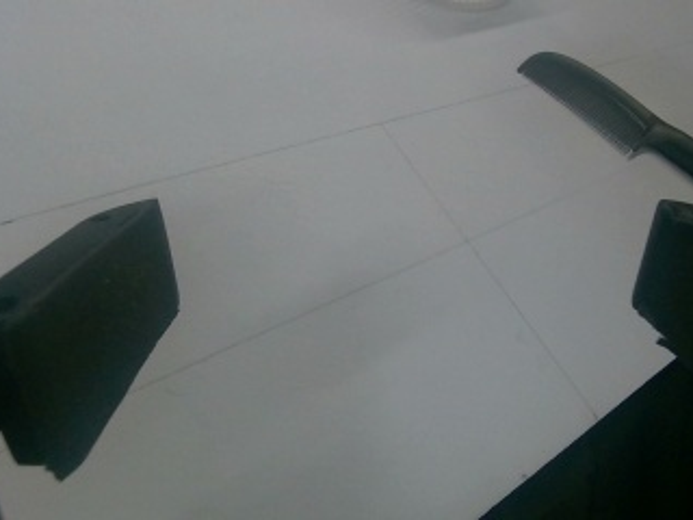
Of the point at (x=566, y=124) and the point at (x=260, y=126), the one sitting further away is the point at (x=566, y=124).
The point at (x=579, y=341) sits 23 centimetres from the camera.
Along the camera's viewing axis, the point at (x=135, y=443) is 17 centimetres out.
